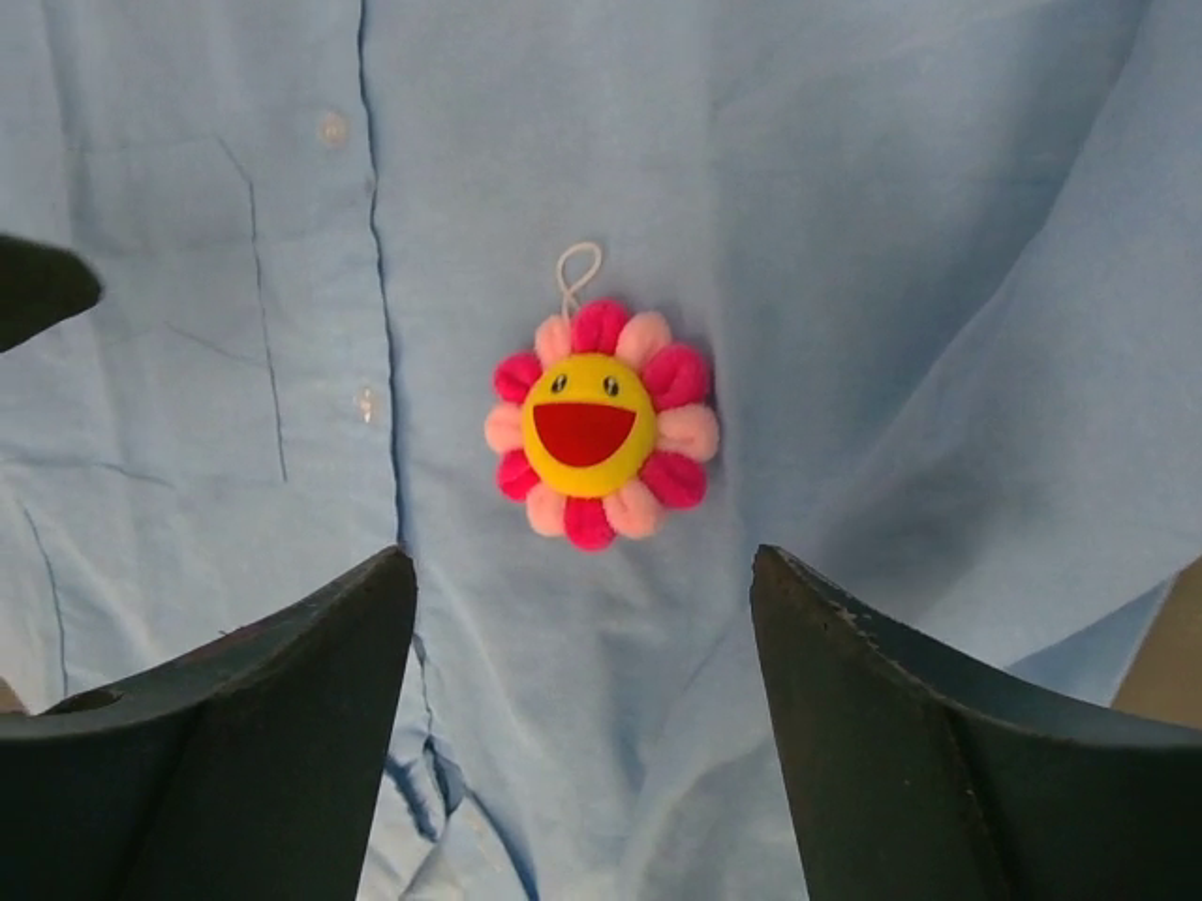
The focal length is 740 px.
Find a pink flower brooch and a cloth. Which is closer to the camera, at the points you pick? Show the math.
Pink flower brooch: at (603, 427), depth: about 20.0 cm
Cloth: at (915, 214), depth: about 17.2 cm
Compare the depths: 17.2 < 20.0
Closer to the camera: cloth
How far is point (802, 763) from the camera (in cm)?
11.3
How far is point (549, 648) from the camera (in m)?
0.239
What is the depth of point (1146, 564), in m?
0.137
